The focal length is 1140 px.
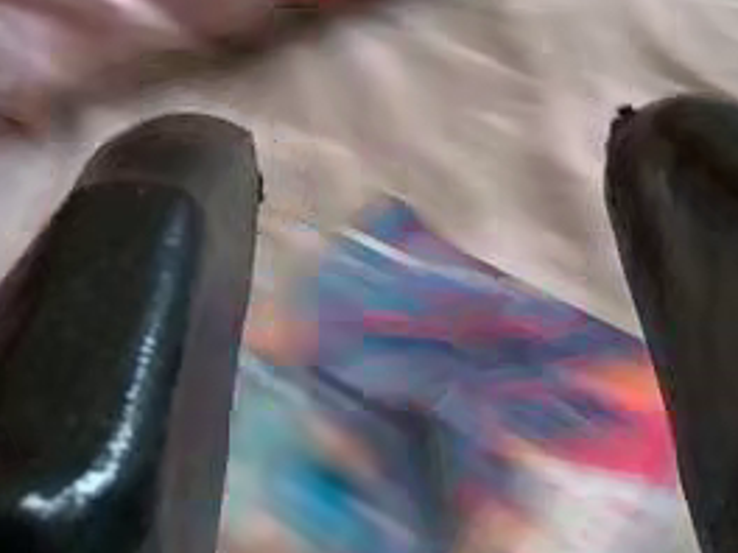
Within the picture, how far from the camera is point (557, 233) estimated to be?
0.45 metres

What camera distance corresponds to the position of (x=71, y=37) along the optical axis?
452 millimetres

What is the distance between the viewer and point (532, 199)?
1.529 feet

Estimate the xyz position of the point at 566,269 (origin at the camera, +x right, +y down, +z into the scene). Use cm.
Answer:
(7.7, -0.3, 44.0)

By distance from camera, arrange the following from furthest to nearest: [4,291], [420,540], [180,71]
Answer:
[180,71]
[420,540]
[4,291]

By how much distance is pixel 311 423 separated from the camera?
1.237 ft

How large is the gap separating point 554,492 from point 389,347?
3.06 inches

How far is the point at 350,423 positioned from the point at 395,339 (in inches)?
1.56

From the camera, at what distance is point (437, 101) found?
50.4cm

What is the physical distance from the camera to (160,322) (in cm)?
6.4

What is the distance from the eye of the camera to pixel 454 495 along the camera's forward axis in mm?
362

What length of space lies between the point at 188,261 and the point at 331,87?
443 mm

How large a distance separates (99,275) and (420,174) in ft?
1.34

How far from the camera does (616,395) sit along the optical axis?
39.3 centimetres

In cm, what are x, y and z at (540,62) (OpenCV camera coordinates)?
(8.2, -10.2, 52.7)

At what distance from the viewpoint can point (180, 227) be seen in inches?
2.81

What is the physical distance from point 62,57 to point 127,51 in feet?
0.10

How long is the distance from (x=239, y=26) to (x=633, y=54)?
0.629 feet

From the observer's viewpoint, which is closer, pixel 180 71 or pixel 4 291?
pixel 4 291

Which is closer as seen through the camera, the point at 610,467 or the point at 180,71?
the point at 610,467

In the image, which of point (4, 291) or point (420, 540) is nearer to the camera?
point (4, 291)

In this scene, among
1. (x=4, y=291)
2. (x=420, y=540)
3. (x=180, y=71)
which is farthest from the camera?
(x=180, y=71)

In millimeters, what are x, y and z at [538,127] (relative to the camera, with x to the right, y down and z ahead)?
(75, -67, 497)
